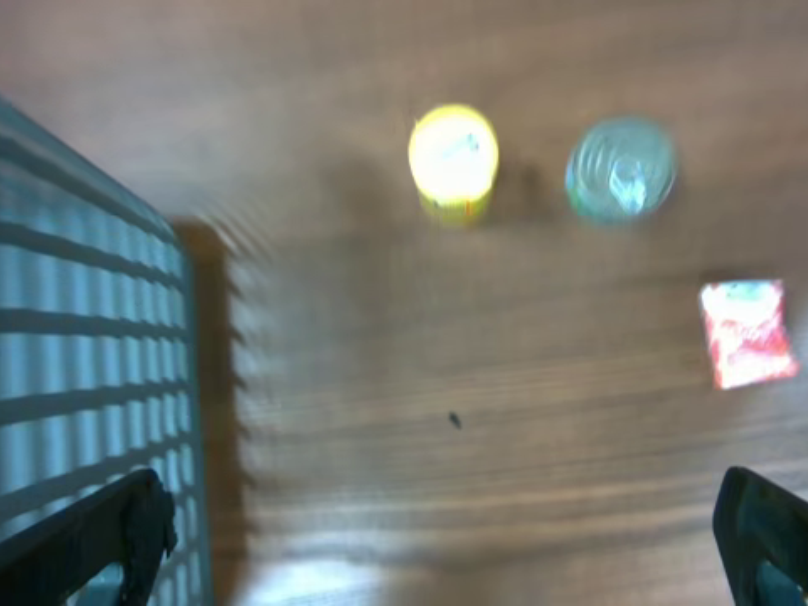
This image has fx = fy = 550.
Jaw opening for the wrench packet located at (x=751, y=354), in millimeters?
roughly 54 mm
how far is it the wrench packet located at (x=751, y=354) to the tin can located at (x=451, y=142)
Use millimeters.
roughly 258 mm
